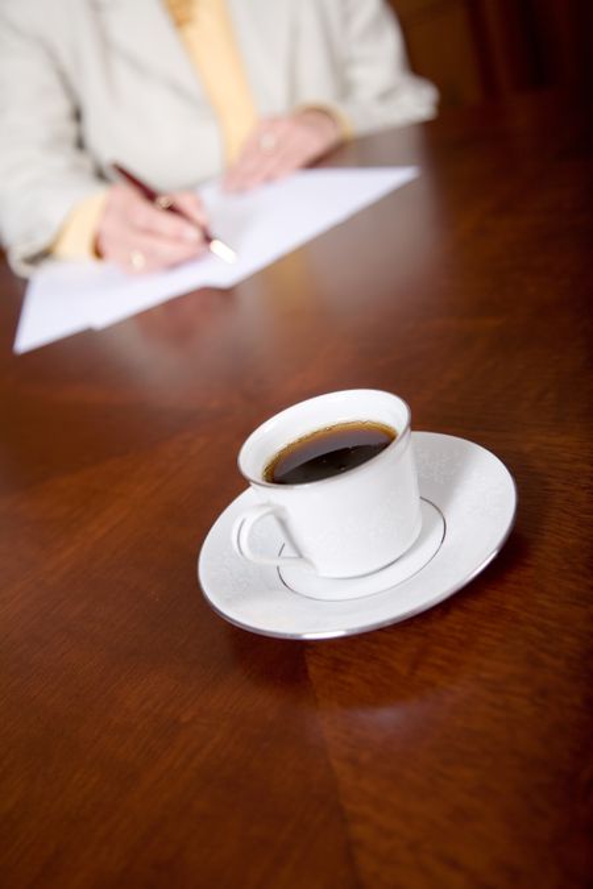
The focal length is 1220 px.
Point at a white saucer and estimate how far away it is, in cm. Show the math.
Position in the image: (427, 585)
Edges: (219, 611), (514, 498)
Size in pixels = sqrt((514 - 219)**2 + (611 - 498)**2) = 316 px
Real size ~ 13.9 cm
Depth = focal length * real size / size in pixels = 1220 * 13.9 / 316 = 53.7 cm
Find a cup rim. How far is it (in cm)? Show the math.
Position in the image: (340, 476)
Edges: (239, 469), (410, 418)
Size in pixels = sqrt((410 - 239)**2 + (469 - 418)**2) = 178 px
Real size ~ 7.7 cm
Depth = focal length * real size / size in pixels = 1220 * 7.7 / 178 = 52.8 cm
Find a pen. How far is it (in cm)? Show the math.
Position in the image: (177, 210)
Edges: (112, 163), (236, 260)
Size in pixels = sqrt((236 - 112)**2 + (260 - 163)**2) = 157 px
Real size ~ 14.2 cm
Depth = focal length * real size / size in pixels = 1220 * 14.2 / 157 = 110.3 cm
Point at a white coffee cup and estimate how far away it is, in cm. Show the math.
Position in the image: (338, 502)
Edges: (281, 565), (401, 399)
Size in pixels = sqrt((401 - 281)**2 + (565 - 399)**2) = 205 px
Real size ~ 8.9 cm
Depth = focal length * real size / size in pixels = 1220 * 8.9 / 205 = 53.0 cm
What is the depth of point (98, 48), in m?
1.556
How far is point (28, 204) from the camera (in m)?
1.448
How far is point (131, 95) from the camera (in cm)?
159.6
